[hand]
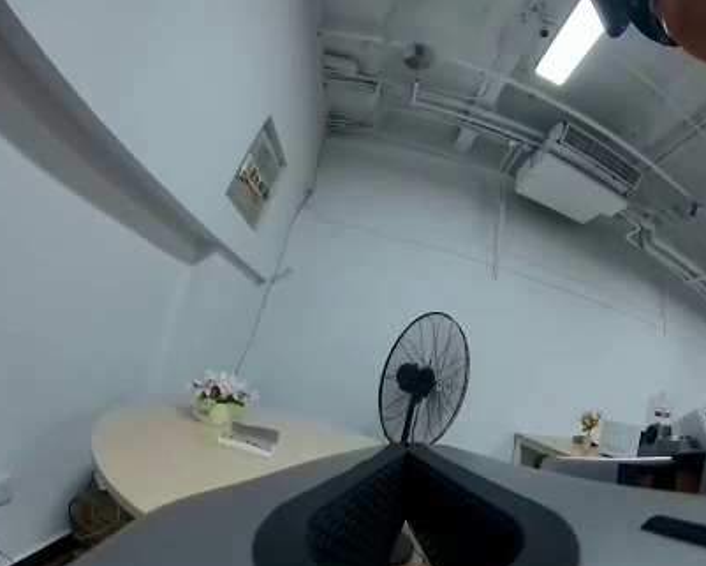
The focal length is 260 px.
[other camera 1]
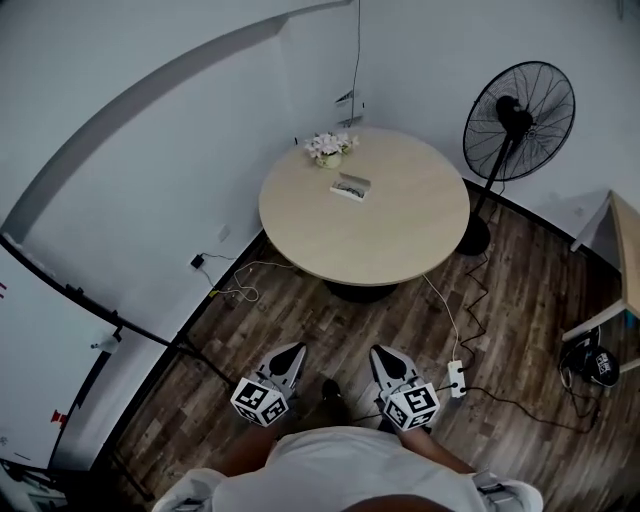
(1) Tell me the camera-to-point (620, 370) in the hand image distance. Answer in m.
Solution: 1.79
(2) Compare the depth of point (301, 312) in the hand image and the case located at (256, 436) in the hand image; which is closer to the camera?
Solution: case located at (256, 436) in the hand image
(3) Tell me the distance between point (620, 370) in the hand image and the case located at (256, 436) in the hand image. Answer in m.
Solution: 3.24
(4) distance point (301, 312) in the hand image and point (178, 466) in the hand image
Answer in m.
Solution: 1.57
